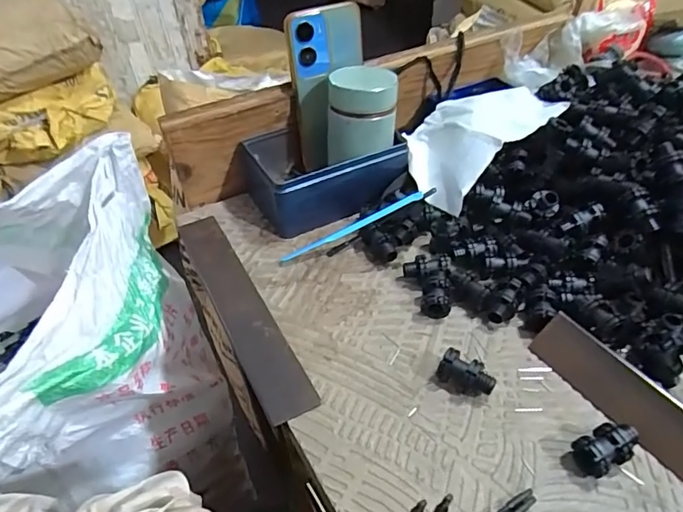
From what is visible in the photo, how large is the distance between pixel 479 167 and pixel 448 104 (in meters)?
0.12

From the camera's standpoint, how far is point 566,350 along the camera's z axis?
0.35 m

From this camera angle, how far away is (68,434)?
43.3 centimetres

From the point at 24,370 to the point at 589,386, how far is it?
46.3 centimetres

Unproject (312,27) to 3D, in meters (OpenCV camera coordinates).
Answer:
(-0.027, -0.212, 0.452)

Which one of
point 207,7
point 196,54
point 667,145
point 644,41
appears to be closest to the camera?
point 667,145

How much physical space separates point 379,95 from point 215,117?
0.515 feet

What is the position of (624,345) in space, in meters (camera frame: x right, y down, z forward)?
(0.209, 0.066, 0.360)

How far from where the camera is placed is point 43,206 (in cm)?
51.9

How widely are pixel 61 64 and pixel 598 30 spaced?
1326 mm

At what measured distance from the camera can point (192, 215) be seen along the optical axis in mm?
504

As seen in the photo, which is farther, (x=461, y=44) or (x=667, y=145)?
(x=461, y=44)

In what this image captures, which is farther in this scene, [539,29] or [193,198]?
[539,29]

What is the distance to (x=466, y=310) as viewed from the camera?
15.53 inches

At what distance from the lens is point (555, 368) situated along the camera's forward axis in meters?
0.35

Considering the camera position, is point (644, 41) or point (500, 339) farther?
point (644, 41)

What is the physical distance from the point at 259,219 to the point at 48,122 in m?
1.13

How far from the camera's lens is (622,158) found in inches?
16.61

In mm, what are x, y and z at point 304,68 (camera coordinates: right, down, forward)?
(-37, -184, 480)

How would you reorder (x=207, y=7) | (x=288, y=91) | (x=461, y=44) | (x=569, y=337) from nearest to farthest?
1. (x=569, y=337)
2. (x=288, y=91)
3. (x=461, y=44)
4. (x=207, y=7)

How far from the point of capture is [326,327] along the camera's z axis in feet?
1.27

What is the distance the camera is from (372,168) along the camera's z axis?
48.0cm

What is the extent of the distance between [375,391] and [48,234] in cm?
44.4
